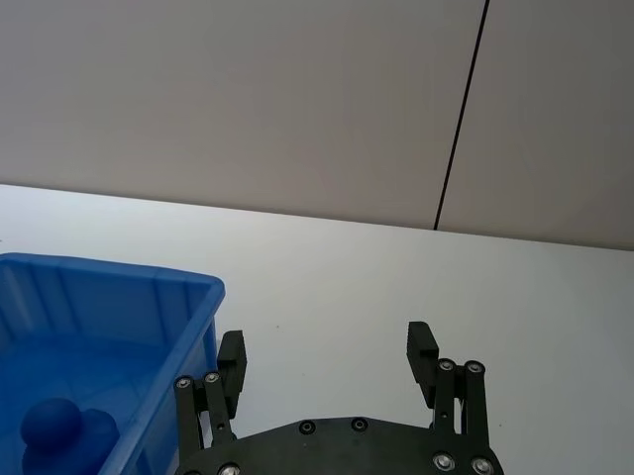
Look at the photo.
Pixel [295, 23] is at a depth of 423 mm.
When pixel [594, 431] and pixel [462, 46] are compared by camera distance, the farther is pixel [462, 46].
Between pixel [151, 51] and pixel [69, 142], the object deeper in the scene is pixel [69, 142].
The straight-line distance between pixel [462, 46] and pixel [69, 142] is 508 mm.
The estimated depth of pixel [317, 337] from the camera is 339 mm.
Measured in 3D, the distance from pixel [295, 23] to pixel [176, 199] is 281 mm.
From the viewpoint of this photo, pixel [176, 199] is 551 mm away.
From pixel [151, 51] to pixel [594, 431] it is 558 mm.
